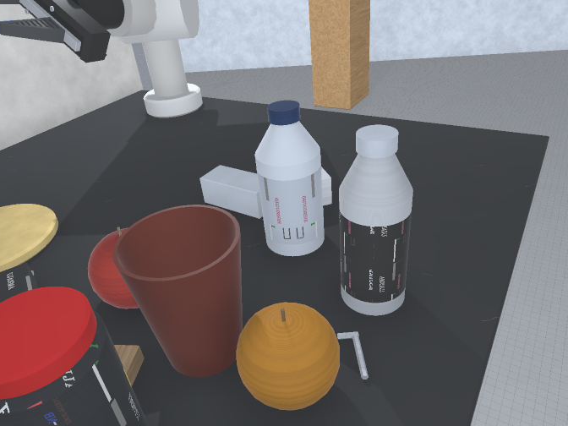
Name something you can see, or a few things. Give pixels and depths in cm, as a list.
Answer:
- bottle (374, 224): 33.4 cm
- box (232, 190): 52.8 cm
- hex key (357, 351): 34.9 cm
- cup (191, 300): 28.9 cm

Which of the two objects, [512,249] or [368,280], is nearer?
[368,280]

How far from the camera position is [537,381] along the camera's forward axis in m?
1.011

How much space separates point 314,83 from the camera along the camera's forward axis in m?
2.561

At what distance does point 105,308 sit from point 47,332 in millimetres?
195

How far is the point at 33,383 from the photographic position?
0.705ft

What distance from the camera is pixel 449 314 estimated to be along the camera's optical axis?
379 millimetres

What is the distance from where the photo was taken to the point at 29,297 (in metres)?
0.257

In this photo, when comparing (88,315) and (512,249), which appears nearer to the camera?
(88,315)

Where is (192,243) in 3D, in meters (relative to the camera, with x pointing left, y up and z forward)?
(0.075, -0.024, 0.360)

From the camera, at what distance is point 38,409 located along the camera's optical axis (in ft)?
0.721

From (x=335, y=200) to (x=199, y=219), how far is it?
238mm

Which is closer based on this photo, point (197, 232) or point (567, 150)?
point (197, 232)

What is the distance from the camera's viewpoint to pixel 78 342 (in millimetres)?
229

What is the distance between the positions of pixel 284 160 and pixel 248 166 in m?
0.249

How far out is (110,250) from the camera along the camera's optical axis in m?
0.381

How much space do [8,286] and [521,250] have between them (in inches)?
54.82

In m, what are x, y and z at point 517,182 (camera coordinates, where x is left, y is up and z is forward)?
(-0.282, 0.036, 0.545)
